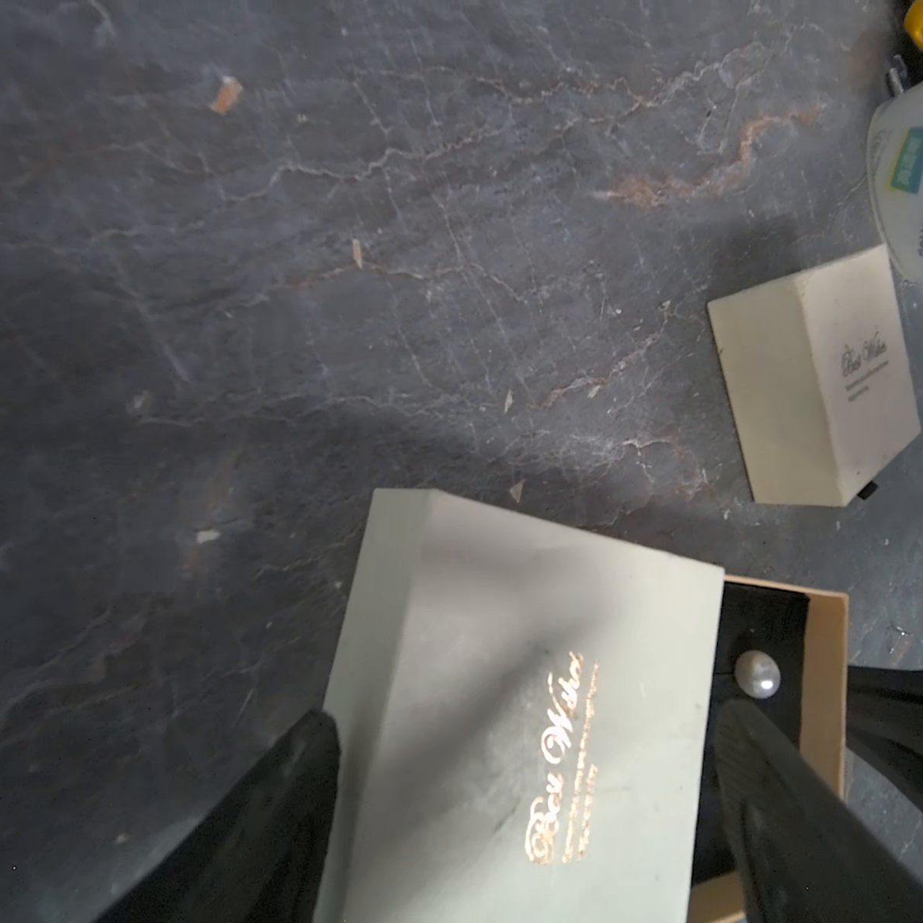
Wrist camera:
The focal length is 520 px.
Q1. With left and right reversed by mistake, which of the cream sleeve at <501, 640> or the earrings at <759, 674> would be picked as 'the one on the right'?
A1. the cream sleeve

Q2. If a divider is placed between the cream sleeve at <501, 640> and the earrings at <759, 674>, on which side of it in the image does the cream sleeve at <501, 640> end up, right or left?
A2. left

